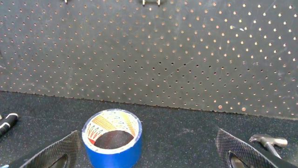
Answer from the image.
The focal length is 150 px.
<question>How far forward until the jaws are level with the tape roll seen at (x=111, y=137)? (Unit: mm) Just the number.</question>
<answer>126</answer>
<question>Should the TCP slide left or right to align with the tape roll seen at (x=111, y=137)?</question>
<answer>left</answer>
